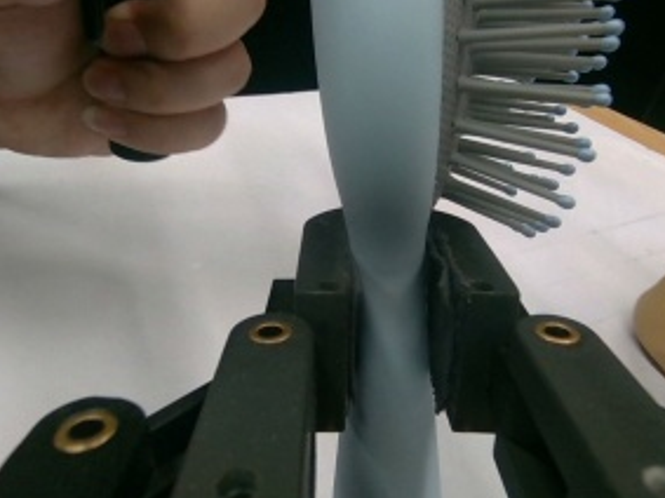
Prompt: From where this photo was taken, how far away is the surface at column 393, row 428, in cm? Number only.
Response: 8.3

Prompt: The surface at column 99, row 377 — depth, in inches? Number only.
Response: 7.9

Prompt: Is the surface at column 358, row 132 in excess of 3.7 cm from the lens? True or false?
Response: True

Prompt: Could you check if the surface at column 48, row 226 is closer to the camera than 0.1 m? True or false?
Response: False

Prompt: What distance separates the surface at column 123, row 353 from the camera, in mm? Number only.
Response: 212

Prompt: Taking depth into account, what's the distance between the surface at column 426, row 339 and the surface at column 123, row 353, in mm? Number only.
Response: 162

